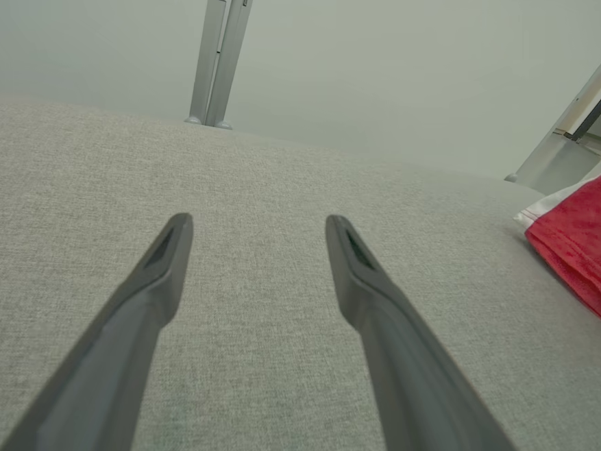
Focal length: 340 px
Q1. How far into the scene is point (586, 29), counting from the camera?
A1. 86.7 cm

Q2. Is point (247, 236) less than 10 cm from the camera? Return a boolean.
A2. false

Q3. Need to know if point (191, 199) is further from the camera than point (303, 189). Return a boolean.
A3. false

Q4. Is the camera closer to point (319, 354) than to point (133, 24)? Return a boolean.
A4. true

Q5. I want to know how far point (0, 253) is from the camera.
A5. 15.5 cm

